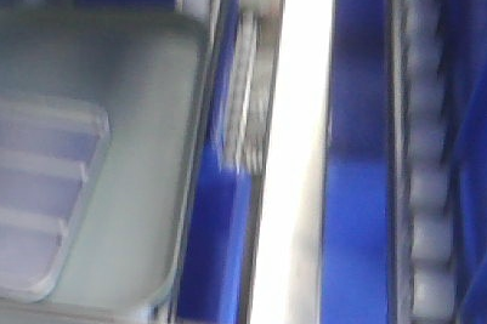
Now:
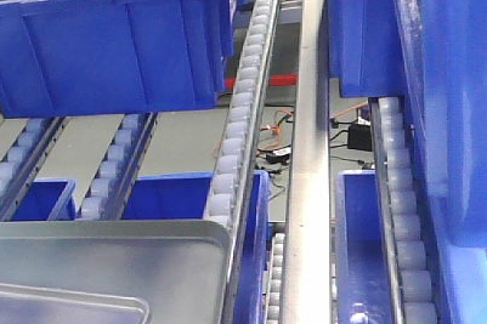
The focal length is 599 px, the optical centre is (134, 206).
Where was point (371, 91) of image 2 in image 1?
out of view
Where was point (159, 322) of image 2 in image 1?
[122, 140]
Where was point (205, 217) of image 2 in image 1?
[179, 9]
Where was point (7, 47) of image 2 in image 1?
out of view
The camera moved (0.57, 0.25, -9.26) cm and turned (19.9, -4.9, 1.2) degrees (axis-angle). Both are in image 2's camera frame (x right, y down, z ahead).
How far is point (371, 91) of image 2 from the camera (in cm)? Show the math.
Same point in image 1: out of view, so can't triangulate
Estimated depth ≈ 71.9 cm
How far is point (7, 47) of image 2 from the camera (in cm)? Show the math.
Same point in image 1: out of view, so can't triangulate
Estimated depth ≈ 78.6 cm
